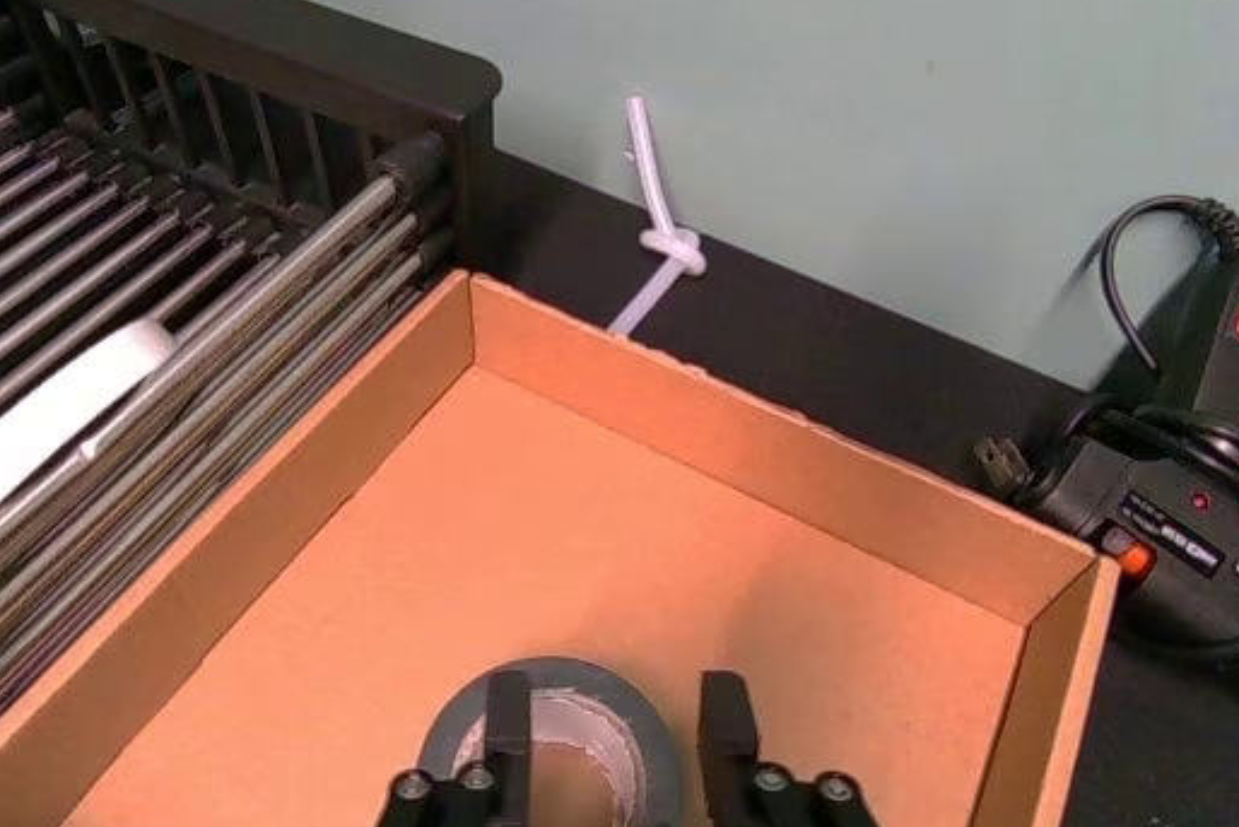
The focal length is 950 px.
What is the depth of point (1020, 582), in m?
0.25
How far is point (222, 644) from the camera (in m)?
0.25
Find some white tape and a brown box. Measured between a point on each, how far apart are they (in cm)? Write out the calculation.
White tape: pixel (8, 454), depth ≈ 19.4 cm
Brown box: pixel (517, 485), depth ≈ 29.1 cm
Gap across the image ≈ 9.9 cm
Depth gap = 29.1 - 19.4 = 9.7 cm
Total distance = √(gap across the image² + depth gap²) = √(9.9² + 9.7²) = 13.9 cm
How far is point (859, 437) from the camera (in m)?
0.31
